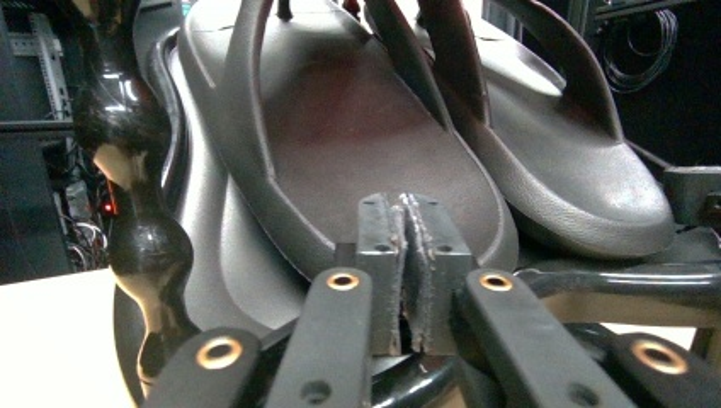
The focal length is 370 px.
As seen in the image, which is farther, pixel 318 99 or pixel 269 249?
pixel 318 99

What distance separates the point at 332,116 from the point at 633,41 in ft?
4.910

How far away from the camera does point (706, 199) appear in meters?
0.152

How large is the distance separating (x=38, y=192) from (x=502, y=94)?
138.4 centimetres

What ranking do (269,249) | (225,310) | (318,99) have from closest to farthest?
1. (225,310)
2. (269,249)
3. (318,99)

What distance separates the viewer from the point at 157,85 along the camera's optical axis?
20.3cm

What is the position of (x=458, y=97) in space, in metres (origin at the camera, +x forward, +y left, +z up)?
(0.181, -0.048, 0.052)

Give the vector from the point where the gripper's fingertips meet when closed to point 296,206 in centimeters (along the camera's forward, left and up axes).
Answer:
(1.3, 3.2, 0.7)

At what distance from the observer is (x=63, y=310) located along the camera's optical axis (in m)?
0.323

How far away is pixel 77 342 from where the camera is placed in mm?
283

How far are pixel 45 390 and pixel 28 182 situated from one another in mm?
1158

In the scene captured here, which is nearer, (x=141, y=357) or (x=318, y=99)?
(x=141, y=357)

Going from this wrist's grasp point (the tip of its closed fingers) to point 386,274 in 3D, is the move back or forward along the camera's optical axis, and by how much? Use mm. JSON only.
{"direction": "back", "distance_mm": 37}

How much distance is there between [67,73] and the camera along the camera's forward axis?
1538 mm

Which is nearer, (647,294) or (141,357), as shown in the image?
(141,357)

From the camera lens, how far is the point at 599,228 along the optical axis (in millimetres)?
139

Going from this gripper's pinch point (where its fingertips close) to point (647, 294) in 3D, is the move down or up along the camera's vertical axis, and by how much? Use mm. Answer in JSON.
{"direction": "down", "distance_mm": 24}

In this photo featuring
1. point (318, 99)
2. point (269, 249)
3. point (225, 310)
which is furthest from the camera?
point (318, 99)

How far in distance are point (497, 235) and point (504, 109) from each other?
106mm

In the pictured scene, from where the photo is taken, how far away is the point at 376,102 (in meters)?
0.173

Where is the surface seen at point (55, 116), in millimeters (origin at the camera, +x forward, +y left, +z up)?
(1507, 1258, 362)

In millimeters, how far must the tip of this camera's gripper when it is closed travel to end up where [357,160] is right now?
45

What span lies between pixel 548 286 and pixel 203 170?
144mm

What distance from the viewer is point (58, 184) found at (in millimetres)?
1441

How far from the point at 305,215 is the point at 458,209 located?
5.3 cm

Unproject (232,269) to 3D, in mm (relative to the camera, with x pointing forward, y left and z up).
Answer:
(134, 47, -24)

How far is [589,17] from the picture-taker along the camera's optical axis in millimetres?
1188
